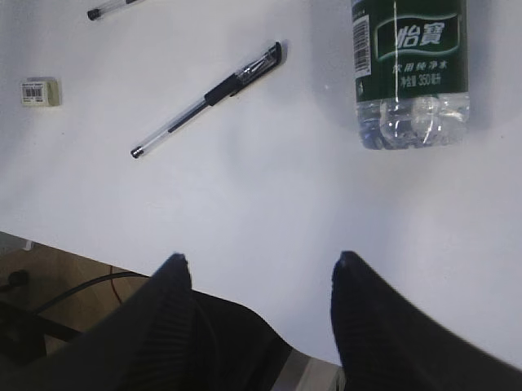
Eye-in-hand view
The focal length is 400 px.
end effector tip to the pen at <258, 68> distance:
19 centimeters
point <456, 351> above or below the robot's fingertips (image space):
below
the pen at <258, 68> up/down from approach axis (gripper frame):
3 centimeters up
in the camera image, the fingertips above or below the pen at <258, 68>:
below
